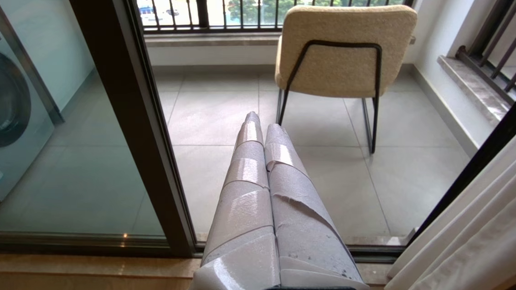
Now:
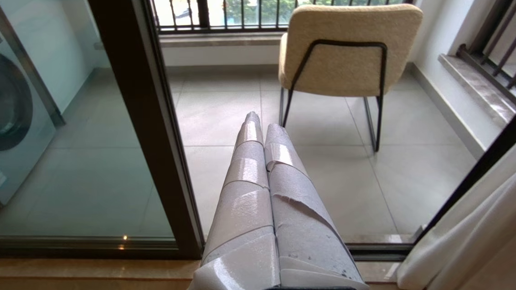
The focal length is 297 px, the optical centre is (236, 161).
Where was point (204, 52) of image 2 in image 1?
[204, 51]
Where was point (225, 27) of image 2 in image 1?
[225, 27]
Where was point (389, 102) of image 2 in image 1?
[387, 103]
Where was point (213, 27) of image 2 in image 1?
[212, 27]
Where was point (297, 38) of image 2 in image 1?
[291, 38]
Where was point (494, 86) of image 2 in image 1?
[492, 89]
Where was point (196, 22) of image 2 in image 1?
[196, 22]
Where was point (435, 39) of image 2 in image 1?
[435, 40]
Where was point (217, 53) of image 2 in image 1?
[216, 53]
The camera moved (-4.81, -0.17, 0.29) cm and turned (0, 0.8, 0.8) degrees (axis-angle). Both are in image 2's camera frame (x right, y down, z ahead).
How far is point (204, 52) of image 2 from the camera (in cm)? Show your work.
Match in image 1: (204, 51)
Lens distortion: small
Corrected for the turn = (204, 51) rotated by (0, -0.8, -0.8) degrees = (198, 51)
Shift in x = 198 − 204 = -6 px, too small to triangulate
Estimated depth ≈ 225.7 cm
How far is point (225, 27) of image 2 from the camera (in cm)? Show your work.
Match in image 1: (225, 27)
Lens distortion: small
Corrected for the turn = (225, 27) rotated by (0, -0.8, -0.8) degrees = (219, 27)
Shift in x = 219 − 225 = -6 px, too small to triangulate
Estimated depth ≈ 224.2 cm
